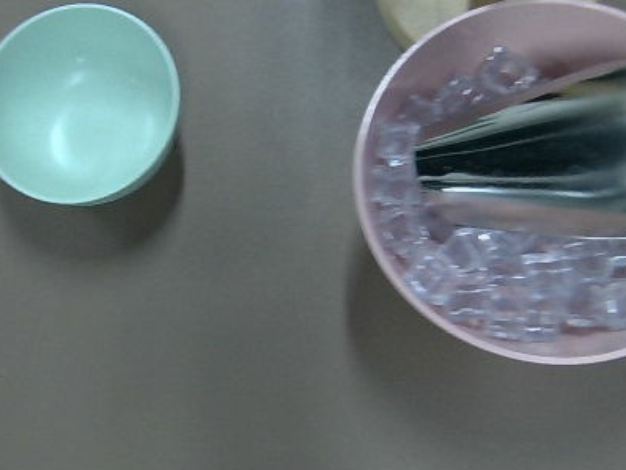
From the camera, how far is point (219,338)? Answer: Close to 18.5in.
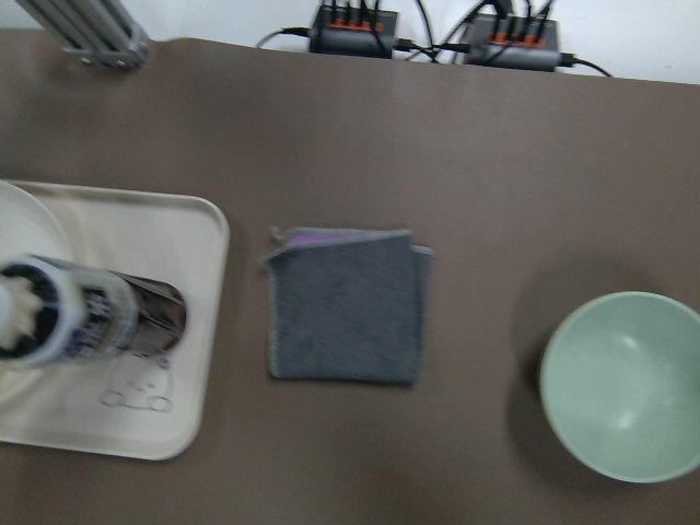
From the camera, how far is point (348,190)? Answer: Close to 17.5in.
